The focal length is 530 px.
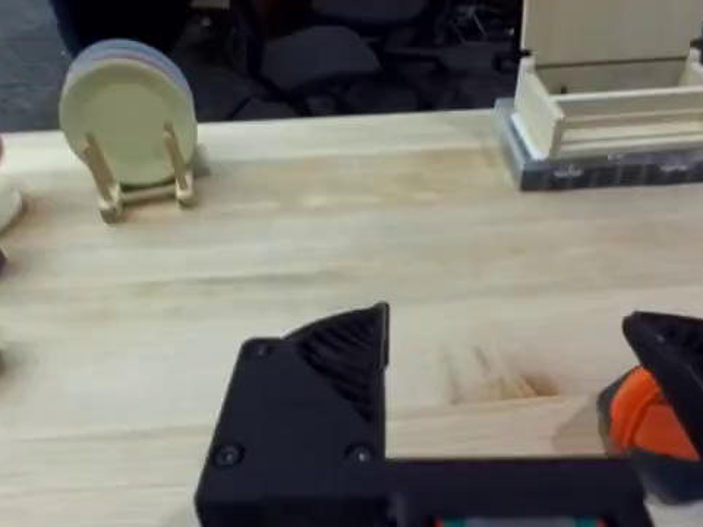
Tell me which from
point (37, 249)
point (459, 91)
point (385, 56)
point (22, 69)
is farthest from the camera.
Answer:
point (22, 69)

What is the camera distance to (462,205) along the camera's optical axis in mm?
512

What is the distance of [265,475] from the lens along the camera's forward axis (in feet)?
0.330

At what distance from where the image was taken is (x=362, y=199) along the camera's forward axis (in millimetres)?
533

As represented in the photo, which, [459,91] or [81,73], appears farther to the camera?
[459,91]

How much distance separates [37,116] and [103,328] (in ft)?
8.669

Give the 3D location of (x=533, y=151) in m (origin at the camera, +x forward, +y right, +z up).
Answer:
(0.505, 0.176, 0.108)

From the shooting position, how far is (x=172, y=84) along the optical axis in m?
0.533

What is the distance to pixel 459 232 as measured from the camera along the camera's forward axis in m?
0.484

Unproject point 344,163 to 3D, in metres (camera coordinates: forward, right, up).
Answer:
(0.581, -0.006, 0.109)

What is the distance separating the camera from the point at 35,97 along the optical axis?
2.767m

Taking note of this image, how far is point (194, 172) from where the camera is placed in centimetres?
59.0

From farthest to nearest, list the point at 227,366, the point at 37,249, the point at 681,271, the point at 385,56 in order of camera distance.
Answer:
1. the point at 385,56
2. the point at 37,249
3. the point at 681,271
4. the point at 227,366

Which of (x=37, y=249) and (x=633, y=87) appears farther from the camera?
(x=633, y=87)

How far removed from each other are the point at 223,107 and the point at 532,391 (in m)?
2.172

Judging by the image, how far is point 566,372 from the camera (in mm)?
368

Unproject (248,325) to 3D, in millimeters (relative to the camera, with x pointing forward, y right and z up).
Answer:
(425, -80, -49)

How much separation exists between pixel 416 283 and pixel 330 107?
1.805m

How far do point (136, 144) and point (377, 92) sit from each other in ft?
6.224

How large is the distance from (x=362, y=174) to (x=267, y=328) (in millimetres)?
216

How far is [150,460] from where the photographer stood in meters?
0.349

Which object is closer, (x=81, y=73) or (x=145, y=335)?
(x=145, y=335)

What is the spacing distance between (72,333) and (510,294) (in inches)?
13.68
